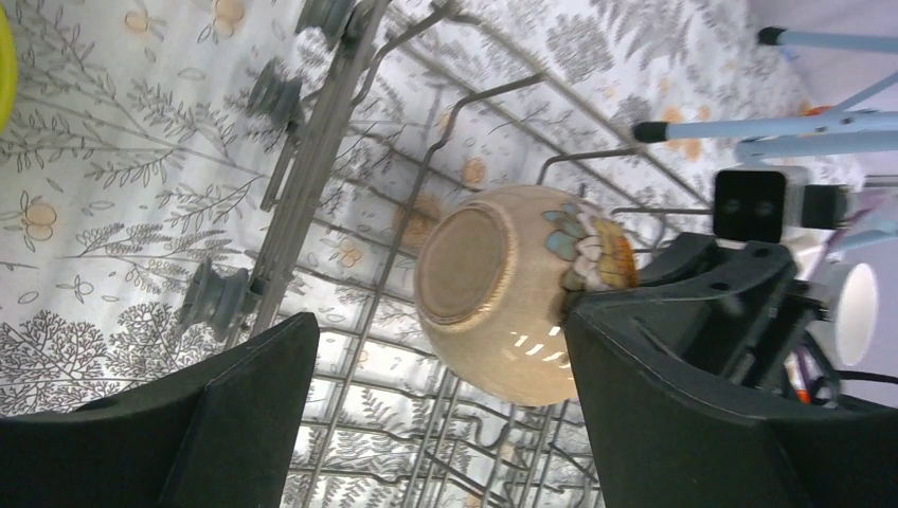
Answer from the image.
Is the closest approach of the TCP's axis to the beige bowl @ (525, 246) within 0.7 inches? No
